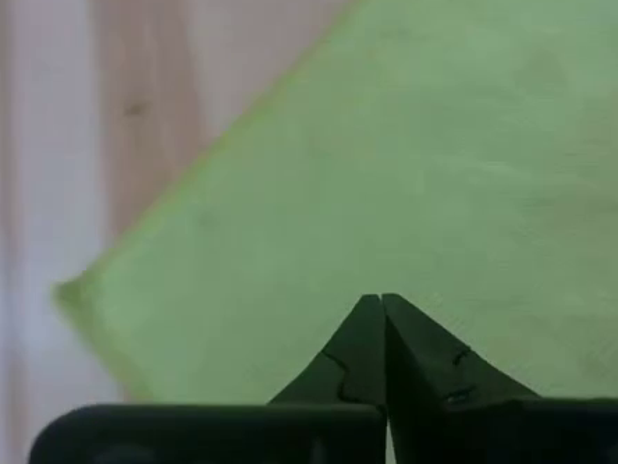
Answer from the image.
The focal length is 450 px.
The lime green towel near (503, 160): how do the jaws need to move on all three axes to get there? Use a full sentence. The arm brings its fingertips to the lime green towel by translating the gripper 4.1 centimeters right, 2.8 centimeters up and 4.1 centimeters forward.
